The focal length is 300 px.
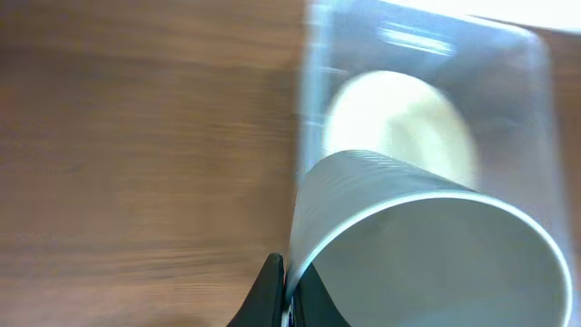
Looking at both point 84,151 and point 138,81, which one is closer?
point 84,151

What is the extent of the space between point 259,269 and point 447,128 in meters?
0.300

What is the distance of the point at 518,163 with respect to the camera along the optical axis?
1.145 ft

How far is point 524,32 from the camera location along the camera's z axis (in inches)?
13.40

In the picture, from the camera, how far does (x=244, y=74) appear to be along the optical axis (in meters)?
0.404

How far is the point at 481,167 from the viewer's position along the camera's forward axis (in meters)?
0.395

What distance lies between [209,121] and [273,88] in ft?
0.326

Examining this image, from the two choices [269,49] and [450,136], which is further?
[269,49]

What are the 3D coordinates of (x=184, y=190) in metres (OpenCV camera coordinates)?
(-0.130, 0.032, 0.357)

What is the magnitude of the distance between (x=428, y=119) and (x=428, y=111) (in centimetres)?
1.1

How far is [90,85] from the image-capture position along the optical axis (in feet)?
1.178

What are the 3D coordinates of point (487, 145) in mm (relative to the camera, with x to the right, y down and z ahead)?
(262, -25, 392)

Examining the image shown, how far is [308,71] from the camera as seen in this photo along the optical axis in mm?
426

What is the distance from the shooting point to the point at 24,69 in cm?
34.7

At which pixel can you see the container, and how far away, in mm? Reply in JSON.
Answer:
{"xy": [427, 54], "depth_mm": 369}

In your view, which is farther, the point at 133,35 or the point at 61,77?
the point at 133,35

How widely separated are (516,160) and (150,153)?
444 mm

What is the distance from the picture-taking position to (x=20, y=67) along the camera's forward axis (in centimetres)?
34.7
